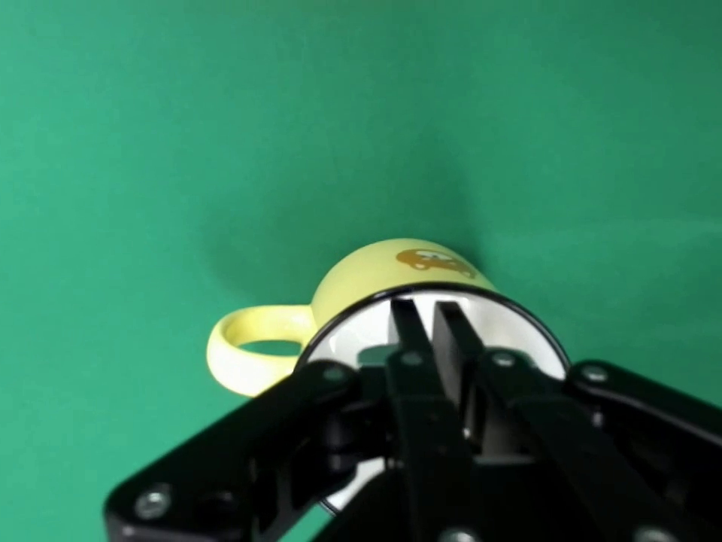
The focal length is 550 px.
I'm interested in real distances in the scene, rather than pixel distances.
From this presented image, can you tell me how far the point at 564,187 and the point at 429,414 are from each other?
180 mm

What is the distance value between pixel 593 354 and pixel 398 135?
0.142 m

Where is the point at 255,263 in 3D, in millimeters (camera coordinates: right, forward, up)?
(-49, 253, 3)

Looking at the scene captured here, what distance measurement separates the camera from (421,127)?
0.239m

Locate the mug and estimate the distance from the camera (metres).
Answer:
(370, 272), 0.200 metres

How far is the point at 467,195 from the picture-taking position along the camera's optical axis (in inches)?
9.80

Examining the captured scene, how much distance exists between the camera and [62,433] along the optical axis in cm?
27.4

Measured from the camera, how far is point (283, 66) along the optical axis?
22.9 centimetres

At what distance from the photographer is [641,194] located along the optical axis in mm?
253

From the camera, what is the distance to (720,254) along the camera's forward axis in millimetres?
263

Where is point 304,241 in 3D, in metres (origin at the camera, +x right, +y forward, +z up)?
(-0.026, 0.251, 0.014)

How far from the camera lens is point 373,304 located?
17.0 cm

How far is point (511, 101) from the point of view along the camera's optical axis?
23.8 cm

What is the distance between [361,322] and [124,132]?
140mm

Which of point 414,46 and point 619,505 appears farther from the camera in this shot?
point 414,46

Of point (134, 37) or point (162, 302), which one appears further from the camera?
point (162, 302)

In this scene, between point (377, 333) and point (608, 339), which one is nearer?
point (377, 333)

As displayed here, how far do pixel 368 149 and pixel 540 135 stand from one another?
0.242 ft
